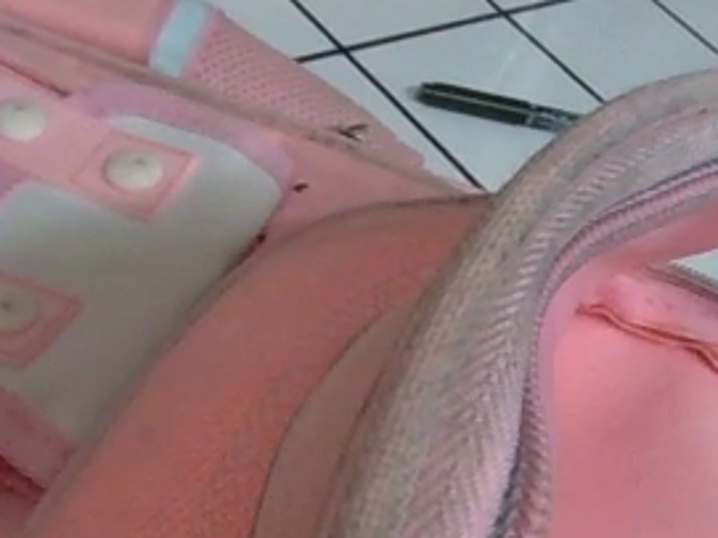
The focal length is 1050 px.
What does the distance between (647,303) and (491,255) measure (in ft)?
0.48

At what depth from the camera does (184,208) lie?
267 millimetres

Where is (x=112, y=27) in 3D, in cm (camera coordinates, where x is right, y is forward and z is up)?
(-7.3, 31.5, 7.1)

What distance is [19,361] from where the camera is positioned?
22.4cm

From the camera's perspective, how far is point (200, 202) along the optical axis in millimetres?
269

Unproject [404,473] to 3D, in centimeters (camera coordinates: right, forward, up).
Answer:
(0.3, 7.3, -1.4)

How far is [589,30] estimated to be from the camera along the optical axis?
21.17 inches

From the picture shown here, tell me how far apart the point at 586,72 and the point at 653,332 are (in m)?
0.30

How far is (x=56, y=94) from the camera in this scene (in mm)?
284

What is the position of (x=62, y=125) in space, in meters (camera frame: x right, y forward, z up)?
(-0.078, 0.276, 0.037)

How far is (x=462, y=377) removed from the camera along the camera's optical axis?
80 millimetres

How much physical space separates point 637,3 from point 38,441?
1.471ft

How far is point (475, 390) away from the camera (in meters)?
0.08

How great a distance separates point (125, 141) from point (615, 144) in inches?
7.61

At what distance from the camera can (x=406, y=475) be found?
73 millimetres

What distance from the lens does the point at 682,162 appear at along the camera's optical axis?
0.371ft
